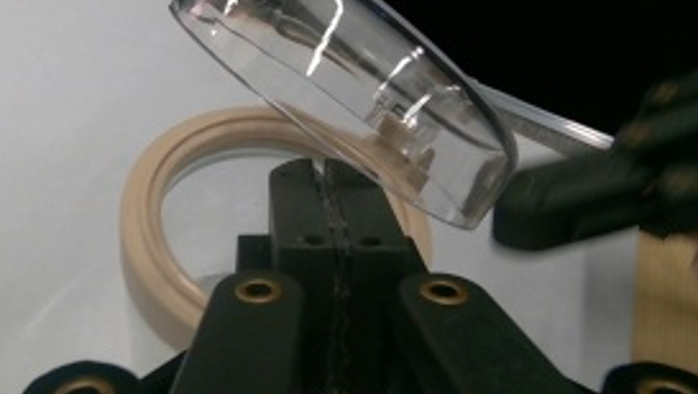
Input: How far away does the spot at (504, 269) sit from the point where this was shot?
[a] 16.1 centimeters [b] 9.3 centimeters [c] 27.8 centimeters
Output: [c] 27.8 centimeters
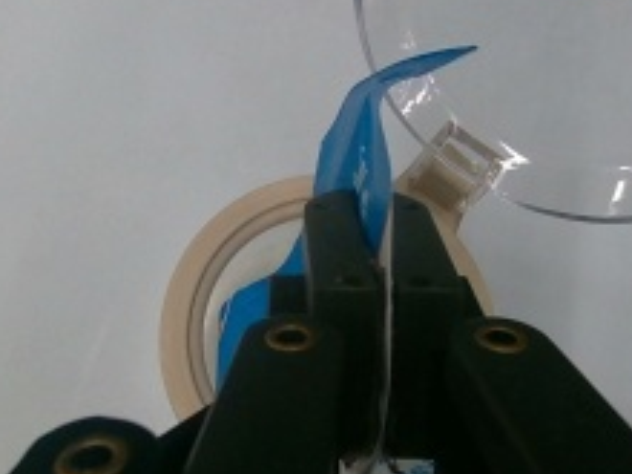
Input: How far away does the spot at (524, 124) sit from the point where this was shot?
[a] 27.4 centimeters [b] 44.7 centimeters
Output: [a] 27.4 centimeters
